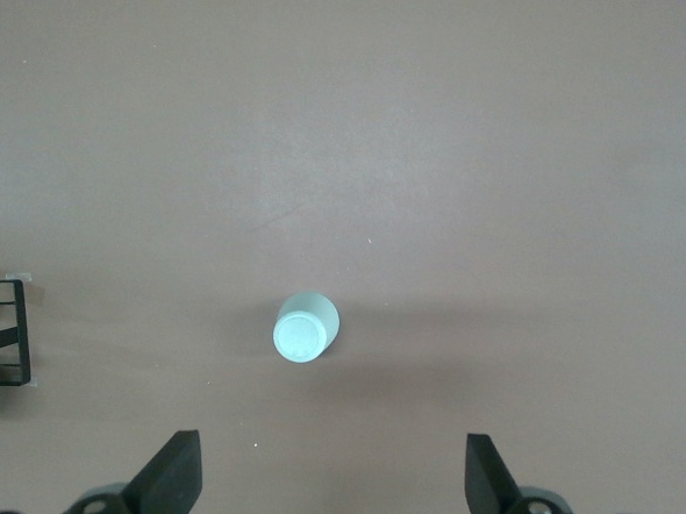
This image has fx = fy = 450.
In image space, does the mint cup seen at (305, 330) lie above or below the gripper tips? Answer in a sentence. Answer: In the image, the mint cup seen at (305, 330) is above the gripper tips.
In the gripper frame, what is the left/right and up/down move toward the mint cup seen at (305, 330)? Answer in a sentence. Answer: It's 0.052 m left and 0.028 m down in the gripper's frame.
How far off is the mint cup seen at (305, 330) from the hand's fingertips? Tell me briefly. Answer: 0.314 m.
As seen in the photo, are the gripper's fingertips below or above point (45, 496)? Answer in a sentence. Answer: The gripper's fingertips appear above point (45, 496) in the photo.
